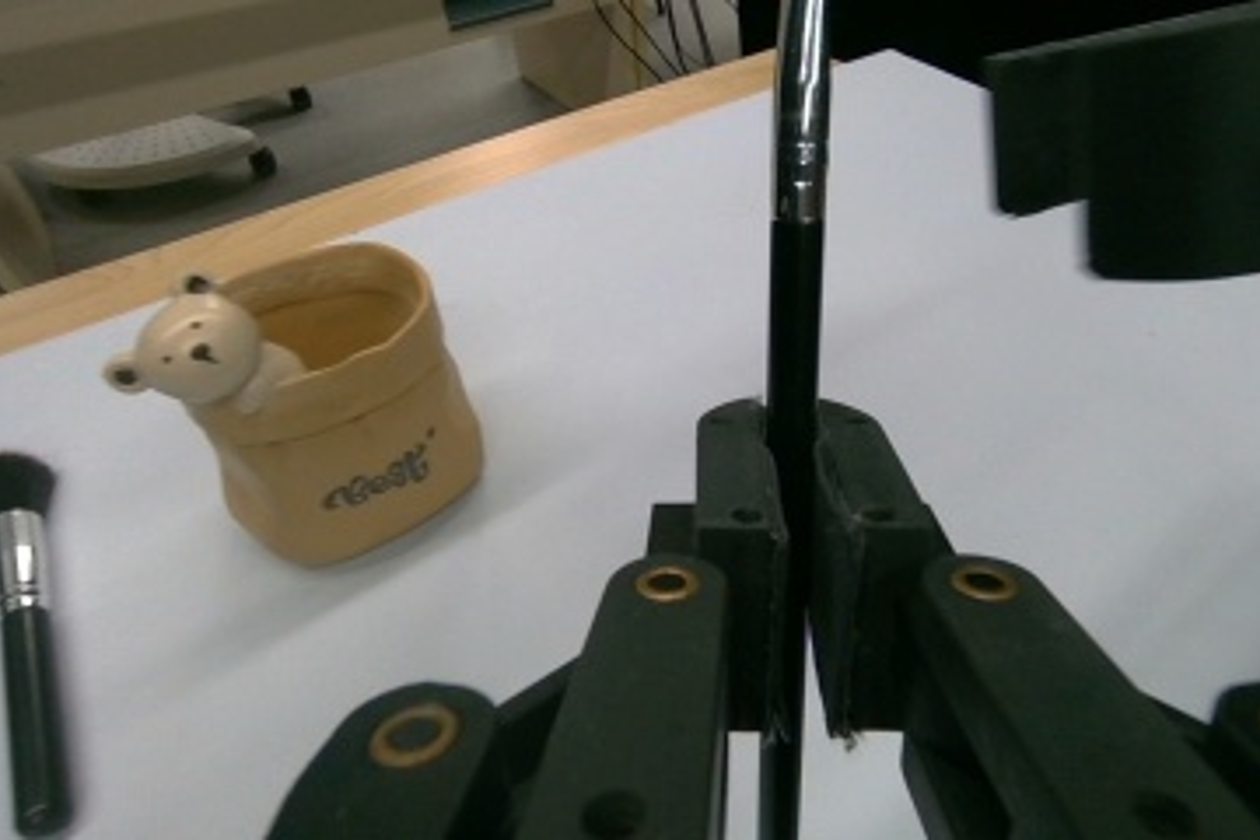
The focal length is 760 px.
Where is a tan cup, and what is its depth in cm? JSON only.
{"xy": [351, 435], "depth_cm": 22.2}
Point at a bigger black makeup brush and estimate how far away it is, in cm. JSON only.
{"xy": [19, 614], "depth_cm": 23.2}
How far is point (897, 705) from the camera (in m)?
0.08
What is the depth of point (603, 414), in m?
0.30
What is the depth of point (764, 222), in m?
0.40
